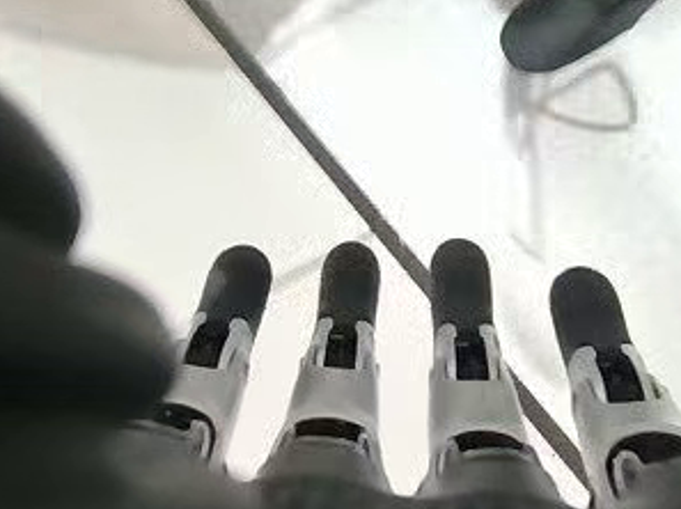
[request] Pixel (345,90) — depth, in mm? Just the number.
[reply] 594
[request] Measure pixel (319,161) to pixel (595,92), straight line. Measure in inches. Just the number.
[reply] 8.8
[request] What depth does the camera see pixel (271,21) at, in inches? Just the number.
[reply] 23.9
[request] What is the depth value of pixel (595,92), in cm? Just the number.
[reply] 52.2
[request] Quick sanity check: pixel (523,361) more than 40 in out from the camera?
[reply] No
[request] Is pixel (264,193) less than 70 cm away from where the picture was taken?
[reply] Yes
